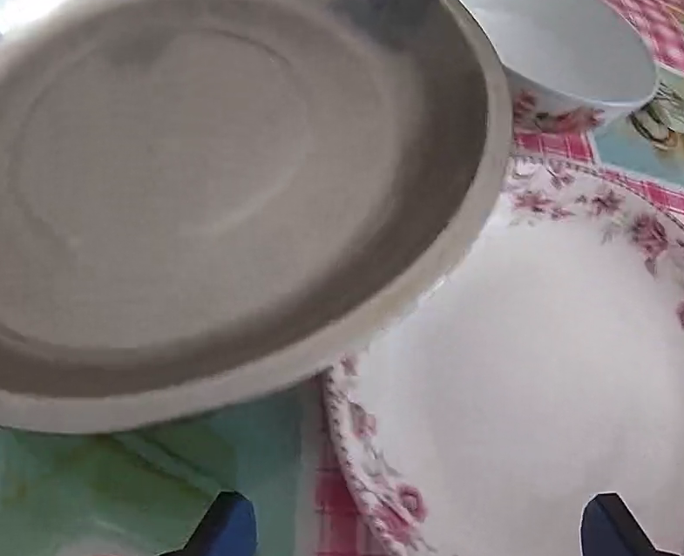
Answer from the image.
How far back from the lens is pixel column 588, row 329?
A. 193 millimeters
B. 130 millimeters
A.
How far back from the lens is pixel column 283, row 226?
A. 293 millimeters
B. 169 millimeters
B.
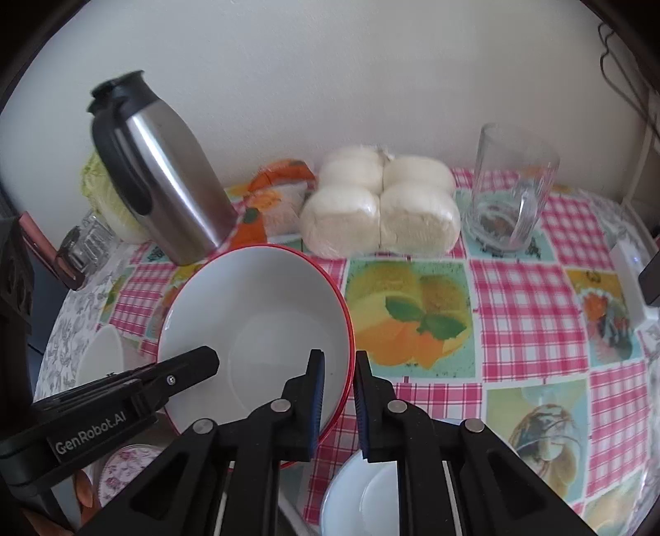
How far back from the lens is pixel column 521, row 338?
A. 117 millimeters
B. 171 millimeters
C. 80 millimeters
B.
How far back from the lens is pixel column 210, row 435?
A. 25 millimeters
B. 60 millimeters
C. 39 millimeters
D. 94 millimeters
B.
